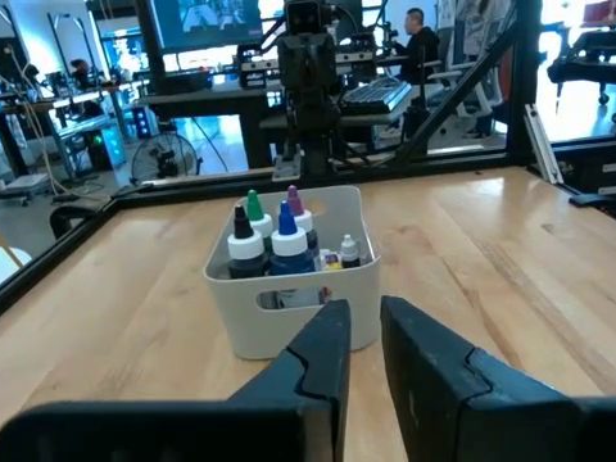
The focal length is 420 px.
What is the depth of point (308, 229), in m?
0.347
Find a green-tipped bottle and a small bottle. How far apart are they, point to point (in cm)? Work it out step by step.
Green-tipped bottle: at (261, 218), depth ≈ 35.3 cm
Small bottle: at (249, 262), depth ≈ 32.1 cm
Offset across the image ≈ 3.5 cm
Depth offset = 35.3 − 32.1 = 3.2 cm
Straight-line distance = √(offset across the image² + depth offset²) = √(3.5² + 3.2²) = 4.7 cm
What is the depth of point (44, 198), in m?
3.689
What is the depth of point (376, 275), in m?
0.315
